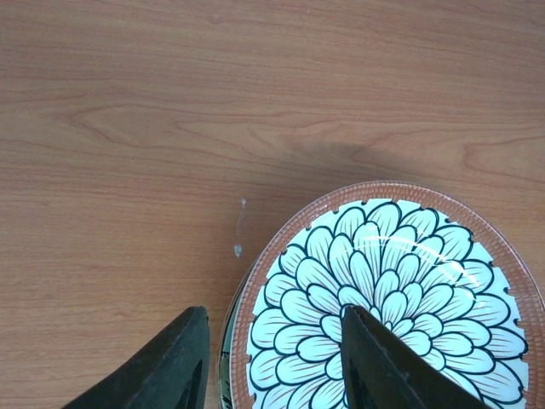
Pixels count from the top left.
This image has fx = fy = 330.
Estimate the distance between the camera and the surface at (321, 173). Reply in plain English. Relative to the camera, the surface at (321, 173) sits at a depth of 25.6cm.
How far is the surface at (469, 153) from me, looking through this camera? Reply in plain English. The camera's distance to the surface at (469, 153) comes out to 29.0cm.
Tell me how far into the scene the surface at (287, 115) sits, measured from the camera. Reply in plain English. Measured from the camera, the surface at (287, 115) is 26.0cm away.
